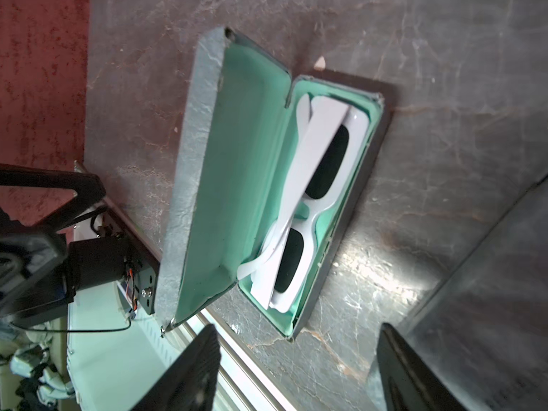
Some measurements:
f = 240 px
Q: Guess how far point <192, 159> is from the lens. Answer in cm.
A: Approximately 12.4 cm
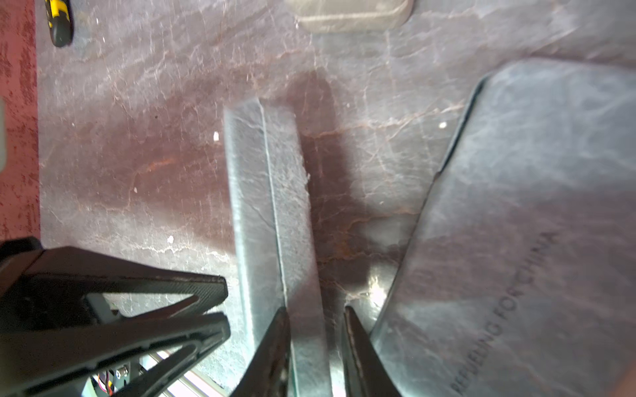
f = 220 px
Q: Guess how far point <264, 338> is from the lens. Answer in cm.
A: Approximately 7.6 cm
